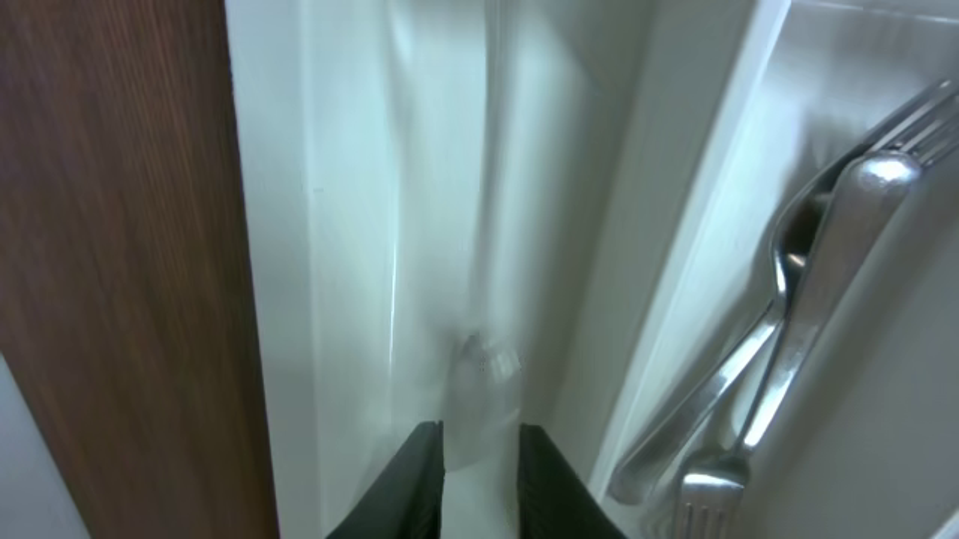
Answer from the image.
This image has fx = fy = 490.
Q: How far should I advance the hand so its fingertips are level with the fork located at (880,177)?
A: Roughly 6.9 cm.
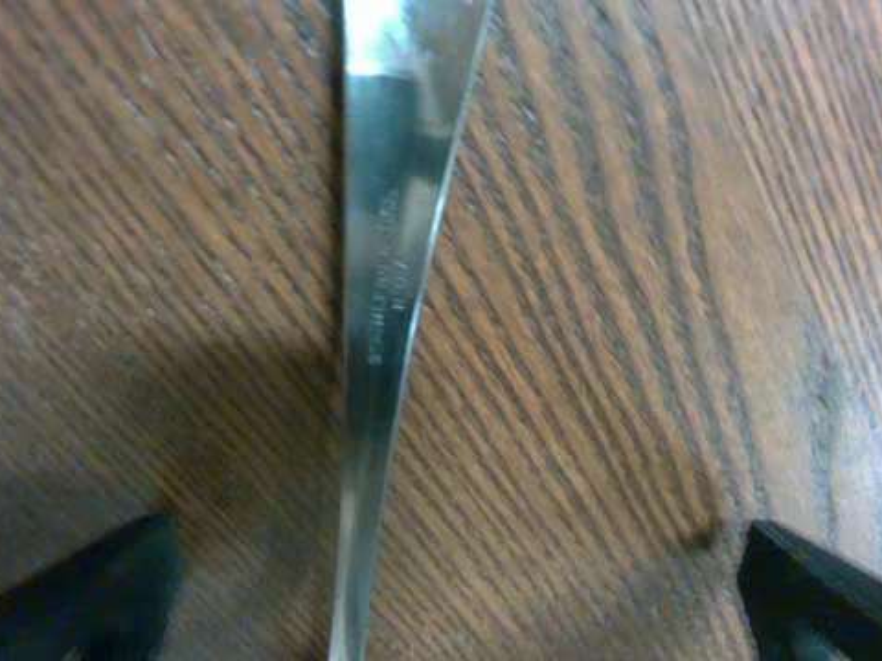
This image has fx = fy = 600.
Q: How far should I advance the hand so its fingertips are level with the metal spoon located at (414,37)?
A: Roughly 0.8 cm.
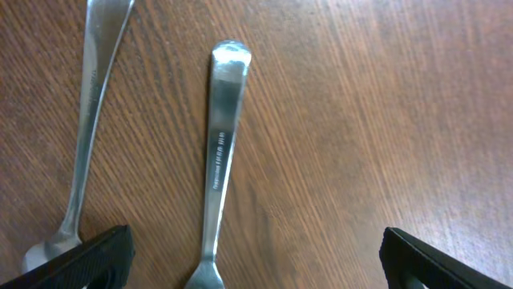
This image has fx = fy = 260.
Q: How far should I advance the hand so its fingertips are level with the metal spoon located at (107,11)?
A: Roughly 6.6 cm.
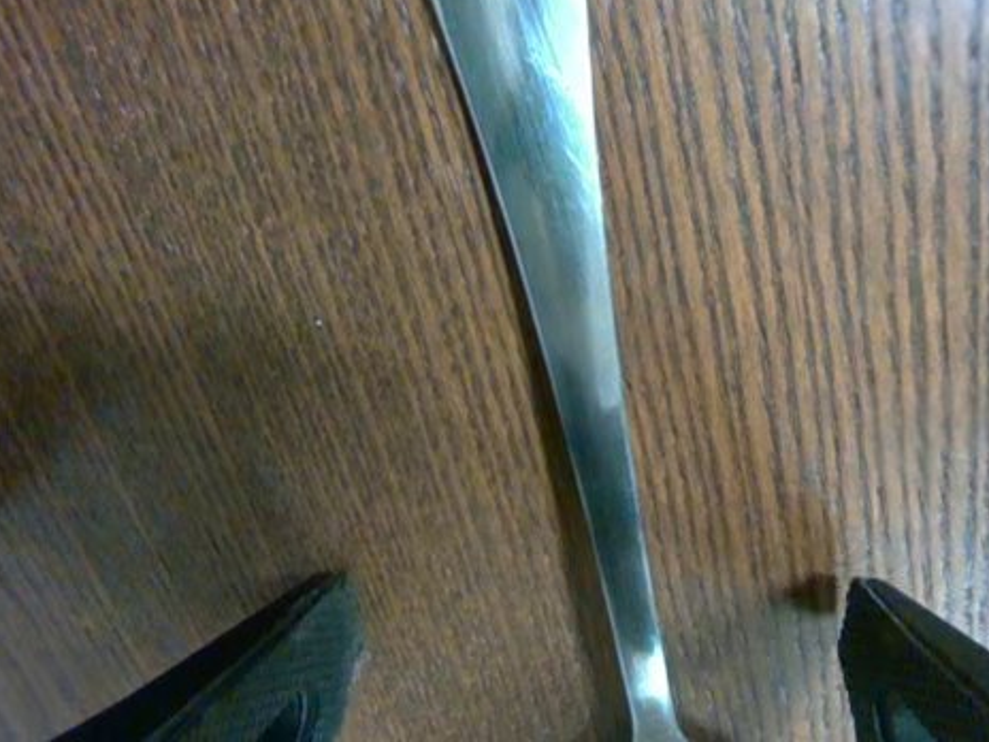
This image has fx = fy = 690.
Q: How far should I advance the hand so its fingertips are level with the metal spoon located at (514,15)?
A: Roughly 1.1 cm.
